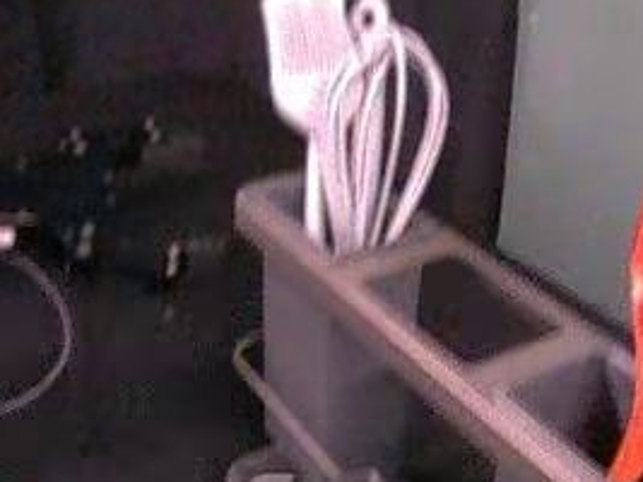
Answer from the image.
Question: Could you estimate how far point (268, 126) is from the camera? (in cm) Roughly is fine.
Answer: About 89 cm.

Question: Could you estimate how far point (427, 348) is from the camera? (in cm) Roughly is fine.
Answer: About 31 cm.

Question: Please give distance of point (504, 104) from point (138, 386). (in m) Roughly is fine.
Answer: About 0.63 m.

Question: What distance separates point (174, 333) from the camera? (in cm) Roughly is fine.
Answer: About 58 cm.

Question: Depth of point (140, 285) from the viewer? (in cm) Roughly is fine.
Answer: About 48 cm.

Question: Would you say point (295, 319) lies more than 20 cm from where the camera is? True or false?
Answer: True.

